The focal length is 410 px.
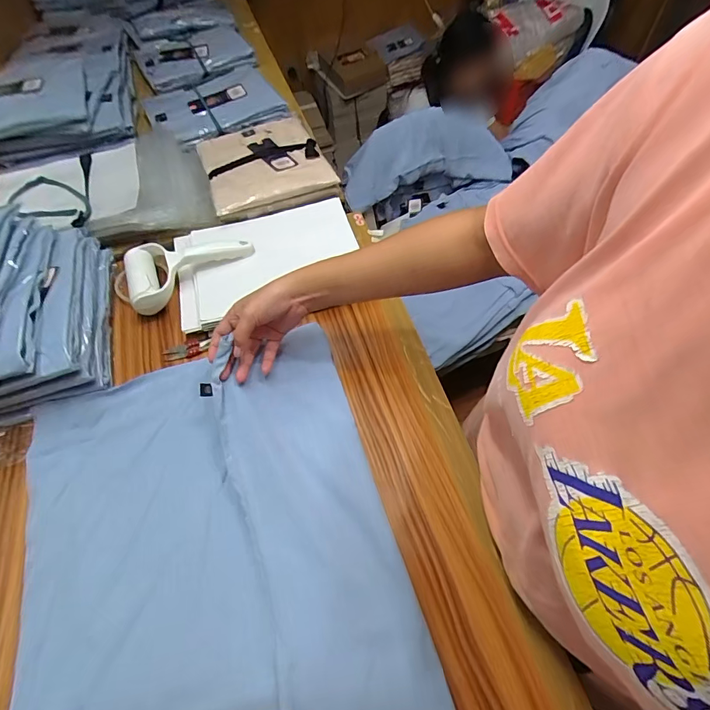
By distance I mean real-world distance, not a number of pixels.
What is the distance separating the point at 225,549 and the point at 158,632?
0.095 meters

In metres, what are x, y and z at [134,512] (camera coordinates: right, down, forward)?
(-0.256, 0.183, 0.477)

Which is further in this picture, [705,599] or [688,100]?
[688,100]

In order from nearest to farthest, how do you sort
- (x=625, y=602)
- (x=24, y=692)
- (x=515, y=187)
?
(x=625, y=602)
(x=515, y=187)
(x=24, y=692)

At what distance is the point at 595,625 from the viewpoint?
20.2 cm

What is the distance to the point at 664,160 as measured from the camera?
19.7cm

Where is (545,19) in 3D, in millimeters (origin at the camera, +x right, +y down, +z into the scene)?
(720, -1270, 1557)

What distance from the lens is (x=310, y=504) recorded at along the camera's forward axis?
0.470 metres

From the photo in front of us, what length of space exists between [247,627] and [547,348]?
405 mm

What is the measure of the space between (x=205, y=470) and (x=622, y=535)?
0.437m

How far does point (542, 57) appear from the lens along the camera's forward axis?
1.585 meters

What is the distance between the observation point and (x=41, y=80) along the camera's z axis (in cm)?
76.3

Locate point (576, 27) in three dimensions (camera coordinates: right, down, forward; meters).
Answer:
(0.867, -1.283, 1.610)

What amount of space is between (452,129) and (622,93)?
39.77 inches

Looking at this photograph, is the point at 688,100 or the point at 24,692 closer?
the point at 688,100

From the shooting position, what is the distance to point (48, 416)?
1.721ft

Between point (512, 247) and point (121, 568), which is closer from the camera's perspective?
point (512, 247)

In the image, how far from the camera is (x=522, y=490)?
13.34 inches

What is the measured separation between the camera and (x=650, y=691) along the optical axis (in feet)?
0.594

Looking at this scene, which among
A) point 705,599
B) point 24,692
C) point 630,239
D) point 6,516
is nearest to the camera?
point 705,599

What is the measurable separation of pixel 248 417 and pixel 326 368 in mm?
127

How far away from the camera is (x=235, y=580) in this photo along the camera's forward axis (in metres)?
0.449

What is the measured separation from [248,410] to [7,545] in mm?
304
